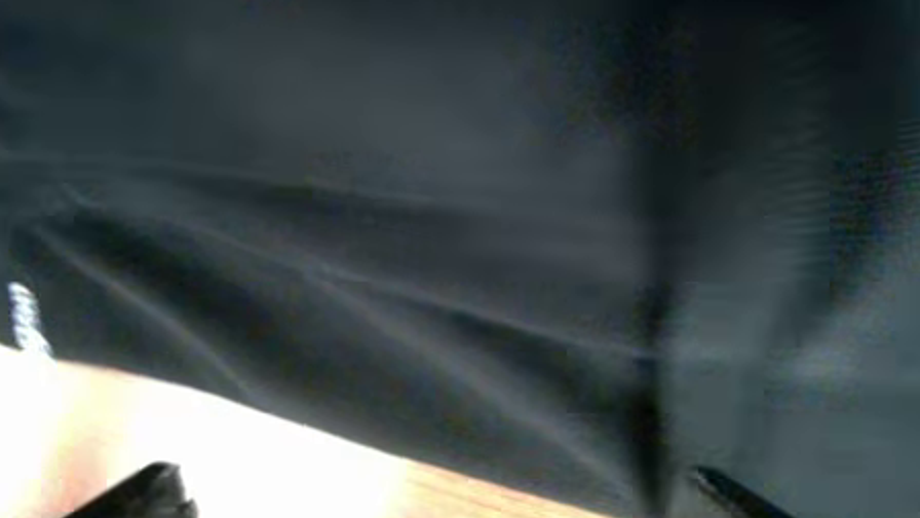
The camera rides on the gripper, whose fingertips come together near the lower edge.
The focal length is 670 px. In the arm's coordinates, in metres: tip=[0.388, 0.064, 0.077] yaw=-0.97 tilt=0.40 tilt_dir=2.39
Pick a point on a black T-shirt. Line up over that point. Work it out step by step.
Black T-shirt: pixel (569, 183)
Going straight down, the gripper lands at: (551, 260)
Error right in the image: about 0.001 m
Error up in the image: about 0.020 m
Image right, in the arm's axes = (cos(yaw), sin(yaw)) = (cos(-0.97), sin(-0.97)) = (0.565, -0.825)
Image up, in the arm's axes = (-sin(yaw), cos(yaw)) = (0.825, 0.565)
Move = error right * image right + error up * image up = 0.001 * (0.565, -0.825) + 0.020 * (0.825, 0.565) = (0.017, 0.010) m
New position = tip + move = (0.388, 0.064) + (0.017, 0.010) = (0.405, 0.074) m
Length of the move = sqrt(0.017^2 + 0.010^2) = 0.01972 m
Lined up to begin with (within 0.02 m)? 0.01972 < 0.02, so yes
